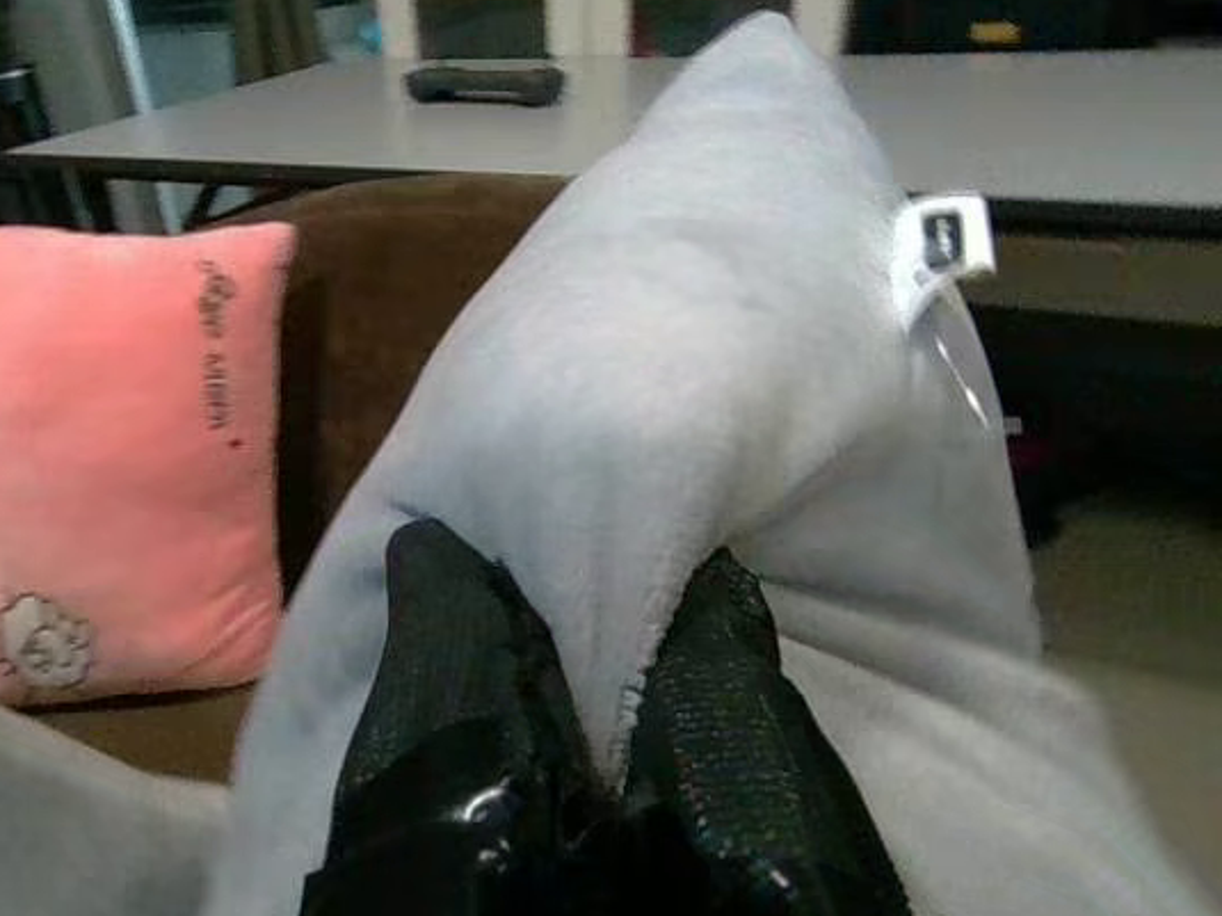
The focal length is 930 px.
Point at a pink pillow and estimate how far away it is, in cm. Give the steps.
Location: (103, 366)
Endpoints: (96, 696), (102, 235)
Apparent span = √((102 − 96)² + (696 − 235)²) = 461 px
Actual span ≈ 35.0 cm
Depth = focal length × actual span / apparent span = 930 × 35.0 / 461 = 70.6 cm
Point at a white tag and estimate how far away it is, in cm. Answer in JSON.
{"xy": [944, 234], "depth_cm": 14.1}
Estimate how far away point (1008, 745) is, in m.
0.109
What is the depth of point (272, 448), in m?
0.715
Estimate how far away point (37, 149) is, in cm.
108.9
